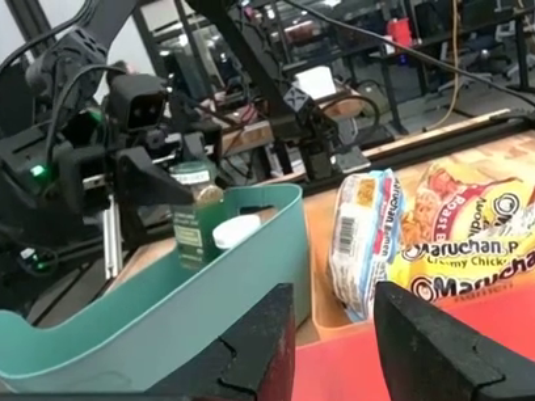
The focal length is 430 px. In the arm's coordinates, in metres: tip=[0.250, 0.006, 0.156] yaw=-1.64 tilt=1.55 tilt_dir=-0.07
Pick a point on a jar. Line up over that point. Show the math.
Jar: at (197, 215)
Where the gripper would land: below the image
Offset right in the image ≈ -0.137 m
Offset up in the image ≈ 0.306 m
Image right, in the arm's axes = (cos(yaw), sin(yaw)) = (cos(-1.64), sin(-1.64)) = (-0.069, -0.998)
Image up, in the arm's axes = (-sin(yaw), cos(yaw)) = (0.998, -0.069)
Move = offset right * image right + offset up * image up = -0.137 * (-0.069, -0.998) + 0.306 * (0.998, -0.069) = (0.315, 0.116) m
New position = tip + move = (0.250, 0.006) + (0.315, 0.116) = (0.565, 0.122) m
Distance to move = sqrt(0.315^2 + 0.116^2) = 0.336 m
Lined up before the move (within 0.02 m)? 0.336 >= 0.02, so no
